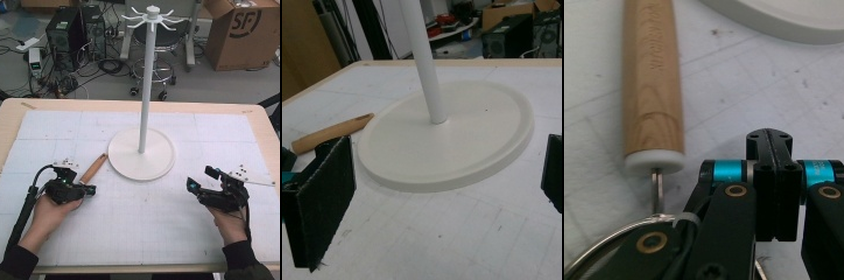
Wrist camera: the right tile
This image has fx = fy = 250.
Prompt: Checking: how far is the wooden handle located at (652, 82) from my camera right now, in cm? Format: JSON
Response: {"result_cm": 10.2}

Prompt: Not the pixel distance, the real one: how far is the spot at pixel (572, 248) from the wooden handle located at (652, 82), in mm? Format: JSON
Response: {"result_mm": 63}

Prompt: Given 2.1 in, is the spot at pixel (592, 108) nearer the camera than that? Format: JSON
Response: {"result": false}

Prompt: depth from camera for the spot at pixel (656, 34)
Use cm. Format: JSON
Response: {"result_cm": 11.3}

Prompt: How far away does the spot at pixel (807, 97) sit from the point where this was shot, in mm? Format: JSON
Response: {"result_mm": 140}

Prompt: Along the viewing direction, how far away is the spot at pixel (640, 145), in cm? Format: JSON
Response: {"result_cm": 9.2}

